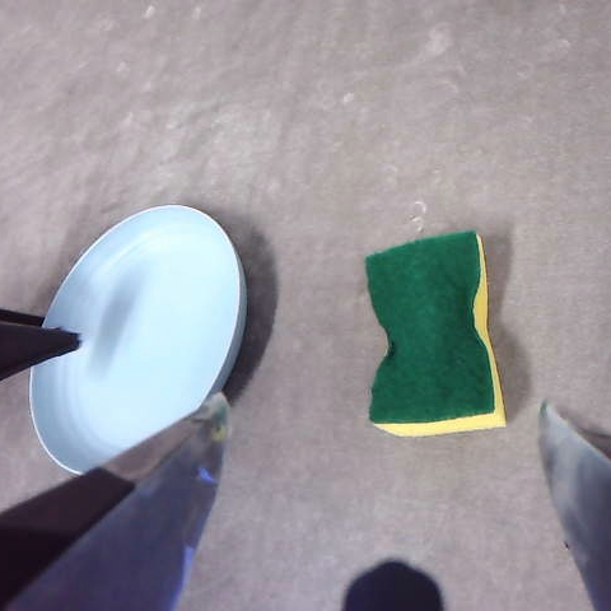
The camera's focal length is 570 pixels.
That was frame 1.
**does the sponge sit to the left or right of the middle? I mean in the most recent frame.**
Right

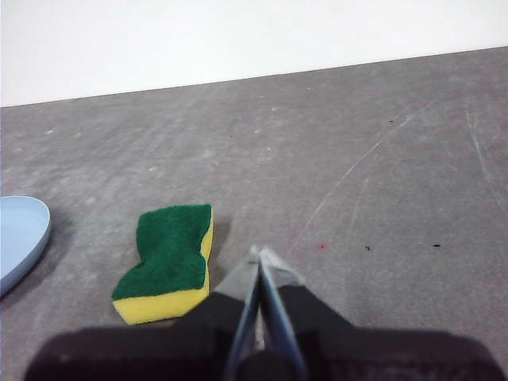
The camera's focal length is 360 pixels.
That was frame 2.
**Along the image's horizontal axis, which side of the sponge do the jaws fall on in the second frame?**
Right

